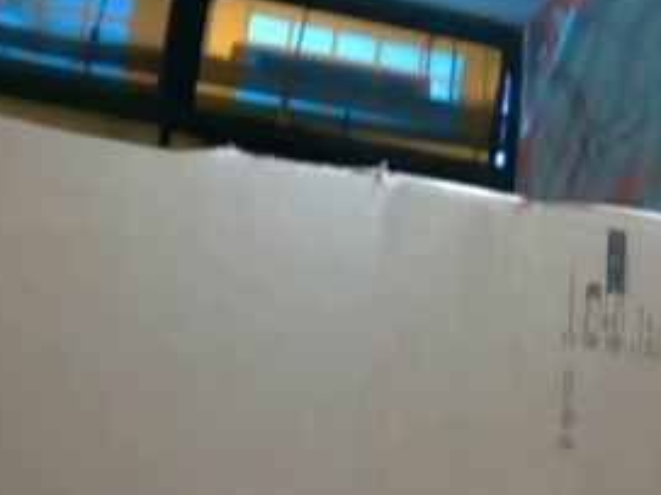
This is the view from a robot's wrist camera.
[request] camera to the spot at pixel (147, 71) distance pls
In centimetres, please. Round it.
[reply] 231 centimetres
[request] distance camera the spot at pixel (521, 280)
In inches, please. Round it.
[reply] 31 inches
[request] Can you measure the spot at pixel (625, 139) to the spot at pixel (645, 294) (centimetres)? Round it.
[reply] 128 centimetres
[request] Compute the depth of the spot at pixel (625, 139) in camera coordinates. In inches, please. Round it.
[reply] 78 inches
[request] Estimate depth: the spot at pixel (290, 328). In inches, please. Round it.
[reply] 28 inches
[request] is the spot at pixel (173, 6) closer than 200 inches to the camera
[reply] yes
